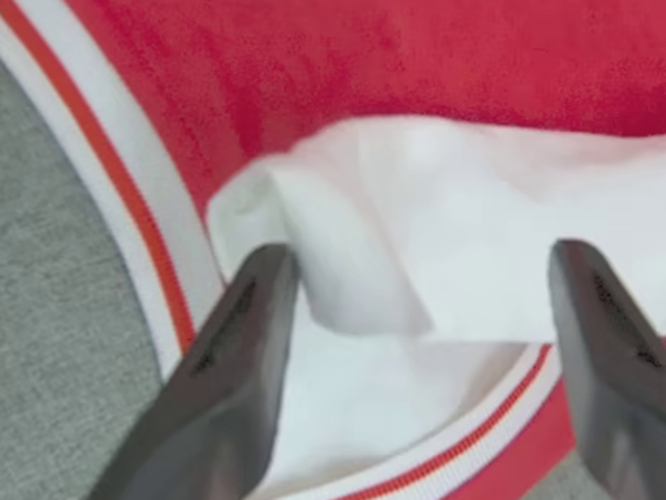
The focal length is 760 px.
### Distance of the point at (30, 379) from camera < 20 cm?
yes

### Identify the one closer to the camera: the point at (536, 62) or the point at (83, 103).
the point at (83, 103)

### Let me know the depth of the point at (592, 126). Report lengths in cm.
17.0 cm

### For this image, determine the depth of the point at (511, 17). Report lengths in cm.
16.0 cm

